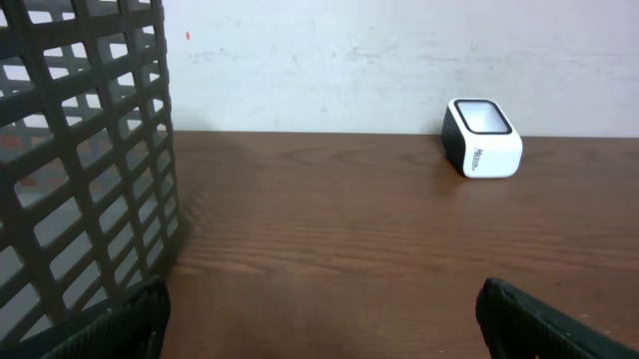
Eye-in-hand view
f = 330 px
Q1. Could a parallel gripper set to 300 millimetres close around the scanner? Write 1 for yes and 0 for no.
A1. 1

